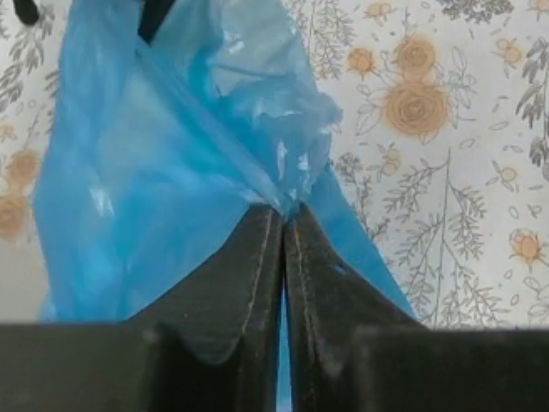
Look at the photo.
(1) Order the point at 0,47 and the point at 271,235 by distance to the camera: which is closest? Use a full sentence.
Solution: Between the point at 0,47 and the point at 271,235, the one closer to the camera is the point at 271,235.
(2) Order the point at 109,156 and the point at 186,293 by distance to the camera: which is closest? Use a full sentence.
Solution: Between the point at 109,156 and the point at 186,293, the one closer to the camera is the point at 186,293.
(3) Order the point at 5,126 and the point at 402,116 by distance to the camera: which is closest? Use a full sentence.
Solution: Between the point at 5,126 and the point at 402,116, the one closer to the camera is the point at 402,116.
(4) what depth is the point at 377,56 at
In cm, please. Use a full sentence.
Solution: In this image, the depth of the point at 377,56 is roughly 46.9cm.
